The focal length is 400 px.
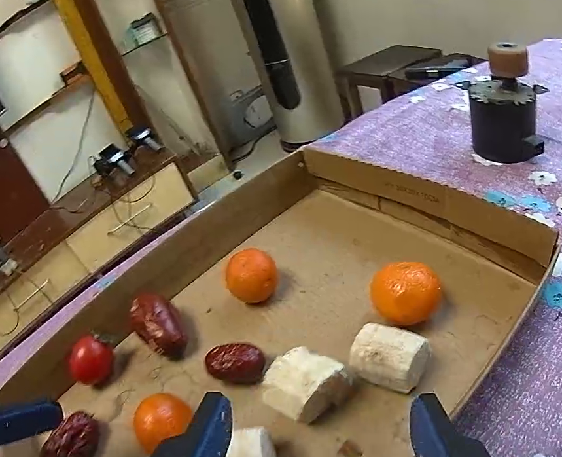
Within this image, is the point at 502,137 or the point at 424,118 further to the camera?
the point at 424,118

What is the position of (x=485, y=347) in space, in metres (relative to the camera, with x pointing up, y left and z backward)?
(-0.056, -0.101, -0.173)

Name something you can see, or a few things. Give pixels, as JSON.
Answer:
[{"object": "shallow cardboard tray", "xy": [504, 319]}]

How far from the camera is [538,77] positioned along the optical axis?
39.6 cm

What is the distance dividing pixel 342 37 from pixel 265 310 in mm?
1979

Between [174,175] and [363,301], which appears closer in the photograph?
[363,301]

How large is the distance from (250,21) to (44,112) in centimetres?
105.9

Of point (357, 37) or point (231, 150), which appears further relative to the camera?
point (231, 150)

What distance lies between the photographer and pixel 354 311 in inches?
8.49

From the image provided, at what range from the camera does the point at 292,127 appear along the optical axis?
202.5 cm

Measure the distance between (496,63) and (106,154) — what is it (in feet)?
5.734

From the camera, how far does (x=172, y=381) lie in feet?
0.707

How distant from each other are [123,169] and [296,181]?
1564 millimetres

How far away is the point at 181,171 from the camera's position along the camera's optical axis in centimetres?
172.8

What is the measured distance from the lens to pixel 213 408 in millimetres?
100

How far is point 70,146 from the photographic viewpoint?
6.007ft

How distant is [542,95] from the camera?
1.171 feet

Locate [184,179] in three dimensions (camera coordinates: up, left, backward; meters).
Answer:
(0.226, 0.427, -1.745)
